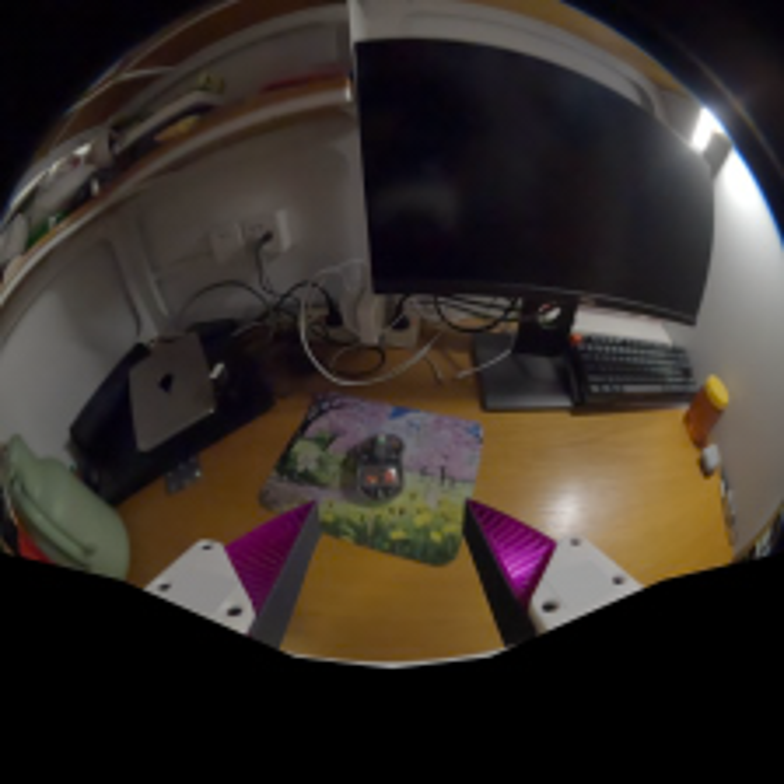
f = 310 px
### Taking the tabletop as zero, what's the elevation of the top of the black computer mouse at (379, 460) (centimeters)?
3.4cm

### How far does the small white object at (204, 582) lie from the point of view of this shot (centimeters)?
7.0cm

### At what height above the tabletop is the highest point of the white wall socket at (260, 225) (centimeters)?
24.7cm

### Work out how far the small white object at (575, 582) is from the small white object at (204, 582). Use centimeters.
12.1cm

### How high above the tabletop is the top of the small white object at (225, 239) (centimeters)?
24.7cm

